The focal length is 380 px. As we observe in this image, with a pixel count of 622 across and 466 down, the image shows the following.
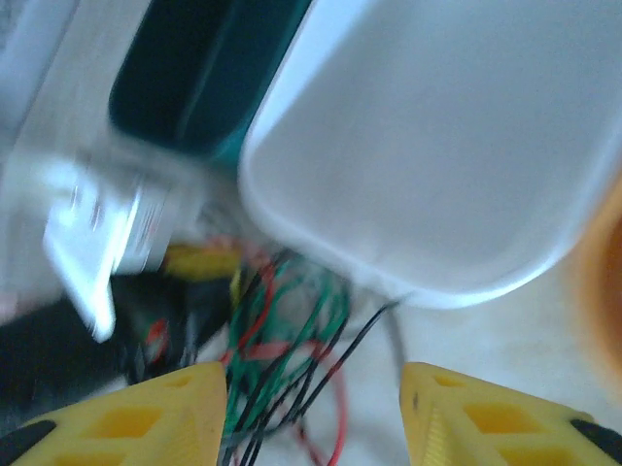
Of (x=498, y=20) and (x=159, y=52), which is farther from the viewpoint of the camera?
(x=159, y=52)

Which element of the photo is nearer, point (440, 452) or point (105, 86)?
point (440, 452)

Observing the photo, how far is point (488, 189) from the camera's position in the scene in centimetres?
20.4

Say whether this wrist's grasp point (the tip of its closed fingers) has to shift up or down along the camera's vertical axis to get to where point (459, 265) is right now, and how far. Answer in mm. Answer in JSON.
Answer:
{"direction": "up", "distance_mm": 20}

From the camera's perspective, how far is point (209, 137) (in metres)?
0.33

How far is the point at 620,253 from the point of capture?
0.17 metres

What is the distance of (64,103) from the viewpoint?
0.49 meters

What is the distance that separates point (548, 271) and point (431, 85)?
128mm

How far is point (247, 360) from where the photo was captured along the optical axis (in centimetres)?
25.2

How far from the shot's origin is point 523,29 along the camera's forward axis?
216mm

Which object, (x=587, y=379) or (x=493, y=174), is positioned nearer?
(x=587, y=379)

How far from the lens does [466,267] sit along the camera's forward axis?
202 millimetres

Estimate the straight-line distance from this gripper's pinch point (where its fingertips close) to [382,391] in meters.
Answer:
0.13

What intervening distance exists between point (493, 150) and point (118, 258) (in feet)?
0.64

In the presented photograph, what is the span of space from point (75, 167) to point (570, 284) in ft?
0.76

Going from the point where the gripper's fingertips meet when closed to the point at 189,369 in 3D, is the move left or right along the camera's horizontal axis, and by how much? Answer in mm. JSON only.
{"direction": "left", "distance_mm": 28}

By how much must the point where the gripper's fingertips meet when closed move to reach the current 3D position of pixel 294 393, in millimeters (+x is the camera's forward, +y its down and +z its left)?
(137, 59, 10)

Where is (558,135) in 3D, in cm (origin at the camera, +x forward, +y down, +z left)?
(19.2, -5.2, -12.6)

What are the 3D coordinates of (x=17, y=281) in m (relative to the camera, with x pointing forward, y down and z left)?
(0.431, 0.050, 0.335)

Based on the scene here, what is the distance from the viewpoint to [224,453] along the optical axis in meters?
0.23

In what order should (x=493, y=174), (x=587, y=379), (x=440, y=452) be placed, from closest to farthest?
1. (x=440, y=452)
2. (x=587, y=379)
3. (x=493, y=174)

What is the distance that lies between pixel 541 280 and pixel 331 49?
17.5 cm

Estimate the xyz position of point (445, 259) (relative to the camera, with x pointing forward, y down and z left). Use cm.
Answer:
(20.8, 1.2, -7.3)

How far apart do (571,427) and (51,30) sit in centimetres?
77.8

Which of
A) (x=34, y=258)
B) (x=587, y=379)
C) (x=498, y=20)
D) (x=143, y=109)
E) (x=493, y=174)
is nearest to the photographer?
(x=587, y=379)

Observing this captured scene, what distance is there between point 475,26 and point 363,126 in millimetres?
88

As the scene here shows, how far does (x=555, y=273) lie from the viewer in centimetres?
18.2
